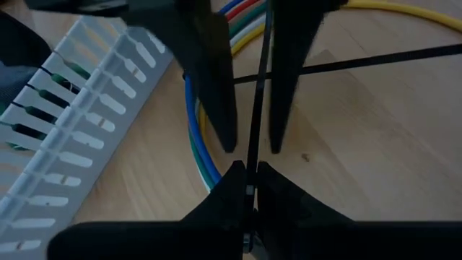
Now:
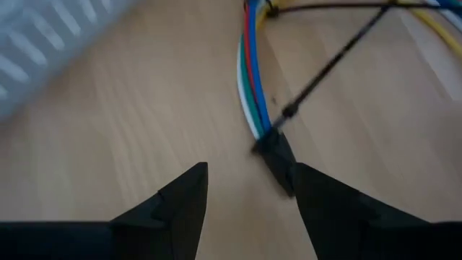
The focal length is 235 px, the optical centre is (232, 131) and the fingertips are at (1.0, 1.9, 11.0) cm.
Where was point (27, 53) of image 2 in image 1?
[50, 205]
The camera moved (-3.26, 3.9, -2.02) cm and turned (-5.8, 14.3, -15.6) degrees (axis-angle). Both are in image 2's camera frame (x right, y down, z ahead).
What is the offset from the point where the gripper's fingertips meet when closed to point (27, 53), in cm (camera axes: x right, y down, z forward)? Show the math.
Match in image 1: (50, 205)
Lens distortion: small
Without the rotation = (50, 205) rotated by (5.8, -14.3, 15.6) degrees = (-79, 123)
Disparity in x = -79 - 27 = -106 px
Pixels from centre = -79 - 232 = -311 px
Depth = (focal length · move right - pixels from centre · move ahead) / disparity = (235 · (-3.26) - (-311) · (-2.02)) / (-106) = (-766.1 - 628.22) / (-106) = -1394.32 / (-106) = 13.2 cm
Right of the camera ≈ -11.7 cm
Down from the camera ≈ -4.4 cm
From the fingertips = (right, down, depth) - fingertips = (-11.7, -4.4, 13.2) - (1.0, 1.9, 11.0) = (-12.7, -6.3, 2.2) cm
Is that point where the fingertips would close? no
